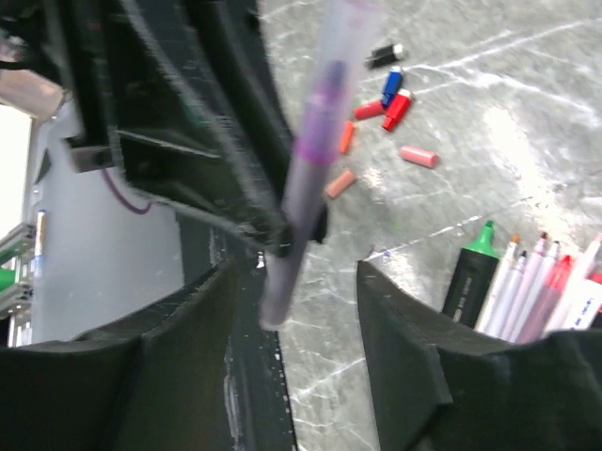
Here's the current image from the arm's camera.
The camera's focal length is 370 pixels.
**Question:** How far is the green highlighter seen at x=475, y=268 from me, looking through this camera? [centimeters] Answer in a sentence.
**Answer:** The picture puts the green highlighter seen at x=475, y=268 at a depth of 27.2 cm.

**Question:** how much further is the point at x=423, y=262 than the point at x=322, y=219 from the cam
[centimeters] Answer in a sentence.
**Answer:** The depth gap between the point at x=322, y=219 and the farther point at x=423, y=262 is 19.1 cm.

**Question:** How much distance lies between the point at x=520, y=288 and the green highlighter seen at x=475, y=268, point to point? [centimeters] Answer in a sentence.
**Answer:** The green highlighter seen at x=475, y=268 lies at a distance from the point at x=520, y=288 of about 3.2 cm.

